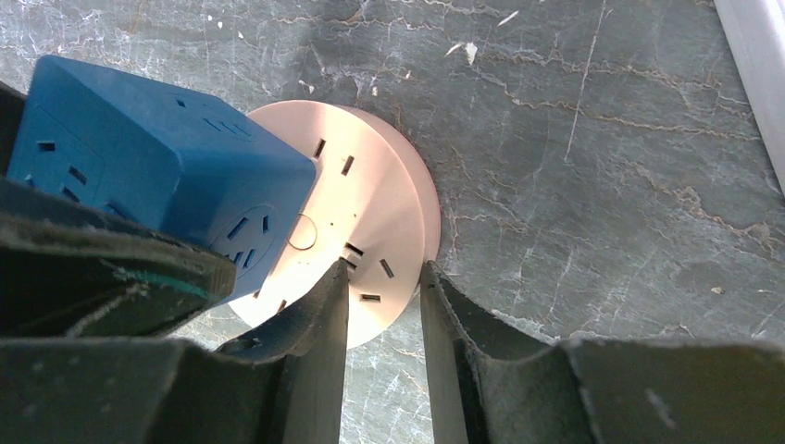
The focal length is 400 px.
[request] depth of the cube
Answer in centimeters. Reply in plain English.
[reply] The camera is 9.4 centimeters from the cube.
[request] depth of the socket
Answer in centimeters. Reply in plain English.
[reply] The camera is 14.4 centimeters from the socket.
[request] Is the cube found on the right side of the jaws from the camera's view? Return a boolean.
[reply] false
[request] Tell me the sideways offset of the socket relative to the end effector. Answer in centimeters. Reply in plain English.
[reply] 0.6 centimeters left to line up with the socket.
